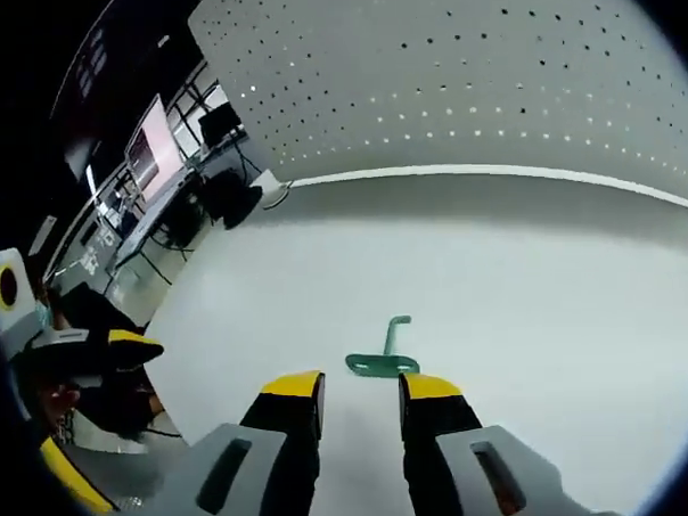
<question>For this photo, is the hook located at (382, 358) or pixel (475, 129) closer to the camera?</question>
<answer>The hook located at (382, 358).</answer>
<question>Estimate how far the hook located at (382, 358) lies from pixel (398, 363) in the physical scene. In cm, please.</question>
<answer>Approximately 1.0 centimeters.</answer>
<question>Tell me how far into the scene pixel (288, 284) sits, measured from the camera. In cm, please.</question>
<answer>Approximately 23.3 centimeters.</answer>
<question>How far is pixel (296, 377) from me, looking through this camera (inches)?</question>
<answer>Approximately 3.8 inches.</answer>
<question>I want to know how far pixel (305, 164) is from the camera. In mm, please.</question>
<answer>Approximately 339 millimeters.</answer>
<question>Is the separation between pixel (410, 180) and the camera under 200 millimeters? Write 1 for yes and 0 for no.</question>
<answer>0</answer>
